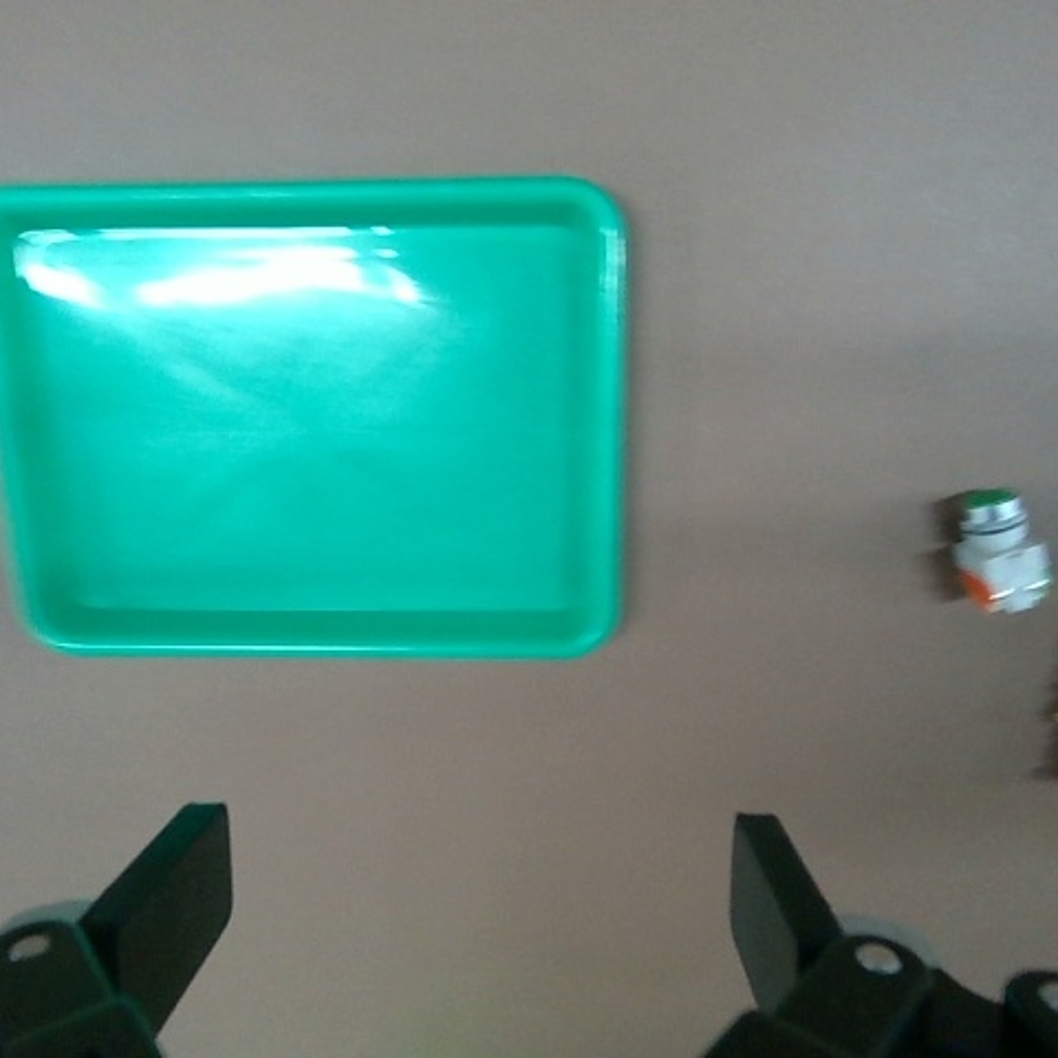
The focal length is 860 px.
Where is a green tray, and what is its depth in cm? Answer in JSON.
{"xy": [300, 417], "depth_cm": 47.3}
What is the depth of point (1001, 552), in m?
0.456
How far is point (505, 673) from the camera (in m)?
0.512
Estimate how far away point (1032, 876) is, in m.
0.543
